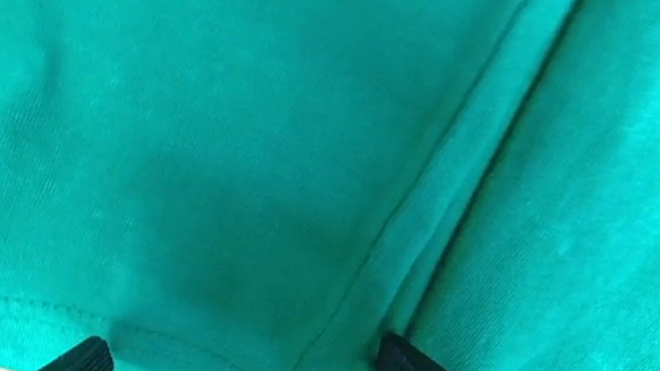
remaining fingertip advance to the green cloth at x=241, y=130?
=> Still 1.9 centimetres.
